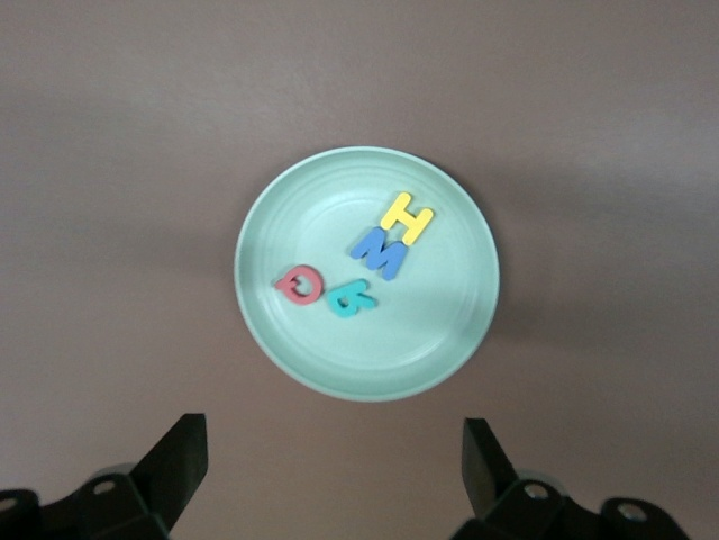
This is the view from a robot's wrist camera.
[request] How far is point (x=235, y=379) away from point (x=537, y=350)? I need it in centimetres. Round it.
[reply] 26 centimetres
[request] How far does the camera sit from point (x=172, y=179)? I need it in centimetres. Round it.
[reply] 35 centimetres
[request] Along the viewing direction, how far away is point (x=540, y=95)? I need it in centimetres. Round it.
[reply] 30 centimetres
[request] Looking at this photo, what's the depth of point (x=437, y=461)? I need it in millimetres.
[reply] 396 millimetres
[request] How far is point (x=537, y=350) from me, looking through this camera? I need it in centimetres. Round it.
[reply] 36 centimetres
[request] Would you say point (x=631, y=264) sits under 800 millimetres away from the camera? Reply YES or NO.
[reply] YES
